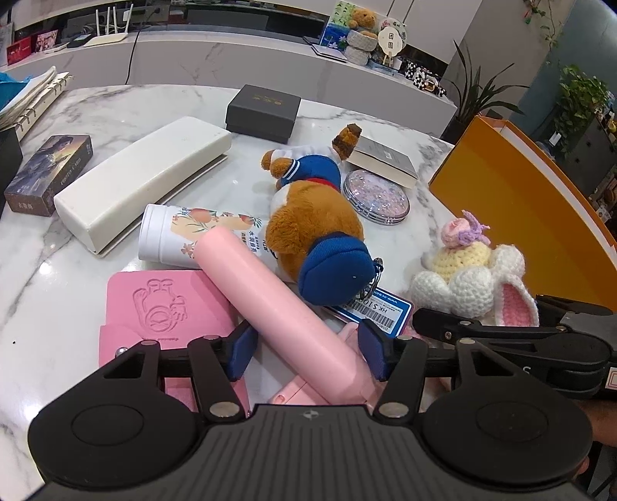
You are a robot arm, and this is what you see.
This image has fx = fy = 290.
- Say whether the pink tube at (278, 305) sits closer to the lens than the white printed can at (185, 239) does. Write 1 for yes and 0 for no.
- 1
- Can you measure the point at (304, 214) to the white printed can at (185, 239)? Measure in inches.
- 2.8 inches
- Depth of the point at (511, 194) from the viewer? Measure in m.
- 0.248 metres
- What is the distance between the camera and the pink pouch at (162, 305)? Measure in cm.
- 13.7 centimetres
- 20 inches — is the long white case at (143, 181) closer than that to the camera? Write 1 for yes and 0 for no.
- 1
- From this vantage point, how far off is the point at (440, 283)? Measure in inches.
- 7.0 inches
